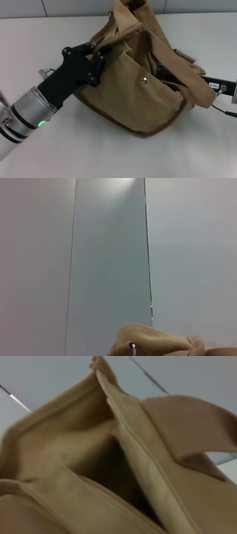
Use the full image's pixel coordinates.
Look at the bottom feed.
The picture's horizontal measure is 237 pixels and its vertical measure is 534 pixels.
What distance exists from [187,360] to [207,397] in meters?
0.068

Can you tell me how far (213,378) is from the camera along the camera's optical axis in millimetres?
541

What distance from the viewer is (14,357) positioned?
2.501ft

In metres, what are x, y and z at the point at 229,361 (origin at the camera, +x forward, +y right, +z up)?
(0.507, 0.151, 0.112)

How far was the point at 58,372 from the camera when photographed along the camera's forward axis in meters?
0.714

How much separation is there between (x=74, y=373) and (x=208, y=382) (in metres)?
0.259

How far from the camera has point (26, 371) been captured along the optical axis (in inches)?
30.48

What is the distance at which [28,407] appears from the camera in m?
0.877

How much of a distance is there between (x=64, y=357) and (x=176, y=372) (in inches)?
8.69

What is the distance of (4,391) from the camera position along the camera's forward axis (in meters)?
0.884

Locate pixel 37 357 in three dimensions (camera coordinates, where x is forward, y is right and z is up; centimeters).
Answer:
(72.1, -15.5, 16.6)

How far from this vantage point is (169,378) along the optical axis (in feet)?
1.919

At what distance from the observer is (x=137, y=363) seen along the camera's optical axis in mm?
592

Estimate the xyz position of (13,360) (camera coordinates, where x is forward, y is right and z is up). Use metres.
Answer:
(0.775, -0.216, 0.172)

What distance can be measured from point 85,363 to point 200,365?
0.214 metres

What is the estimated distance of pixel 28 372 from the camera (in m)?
0.775
